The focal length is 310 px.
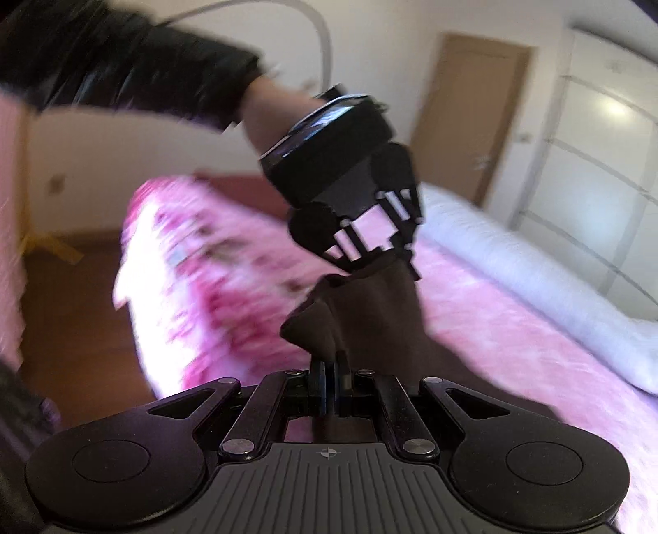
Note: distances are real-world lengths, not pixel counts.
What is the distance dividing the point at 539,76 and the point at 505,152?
0.734 m

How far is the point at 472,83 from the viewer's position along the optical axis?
6.058 ft

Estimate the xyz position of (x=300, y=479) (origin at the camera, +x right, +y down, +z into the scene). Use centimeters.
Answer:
(-0.6, 3.5, 4.8)

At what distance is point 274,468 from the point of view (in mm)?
51

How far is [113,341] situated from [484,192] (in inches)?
95.71

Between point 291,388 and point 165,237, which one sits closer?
point 291,388

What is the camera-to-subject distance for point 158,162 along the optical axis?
4.313 ft

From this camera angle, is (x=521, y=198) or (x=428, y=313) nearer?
(x=428, y=313)

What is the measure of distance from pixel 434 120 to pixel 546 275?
1.915m

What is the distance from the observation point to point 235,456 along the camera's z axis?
5.3cm

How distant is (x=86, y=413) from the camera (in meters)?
0.612

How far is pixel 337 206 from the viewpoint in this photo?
287 millimetres

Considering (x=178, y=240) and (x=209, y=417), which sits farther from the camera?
(x=178, y=240)

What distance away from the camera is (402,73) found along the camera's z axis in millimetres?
1889

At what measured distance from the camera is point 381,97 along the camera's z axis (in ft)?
6.325

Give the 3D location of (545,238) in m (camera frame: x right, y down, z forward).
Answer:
(1.512, -0.337, 1.781)

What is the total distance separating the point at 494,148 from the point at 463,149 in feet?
0.837

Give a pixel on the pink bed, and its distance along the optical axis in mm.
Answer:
(494,329), 567 mm
